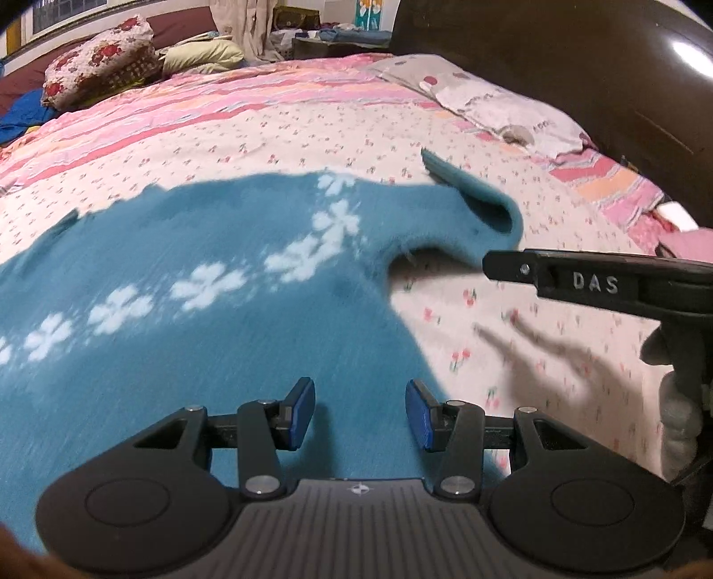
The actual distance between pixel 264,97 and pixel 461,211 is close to 50.3 centimeters.
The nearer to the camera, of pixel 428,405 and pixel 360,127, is pixel 428,405.
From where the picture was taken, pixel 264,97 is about 54.9 centimeters away.
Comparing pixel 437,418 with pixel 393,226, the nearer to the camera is pixel 437,418.
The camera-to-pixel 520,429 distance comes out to 8.0 centimeters.
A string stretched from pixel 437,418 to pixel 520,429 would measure 2.9 centimeters.
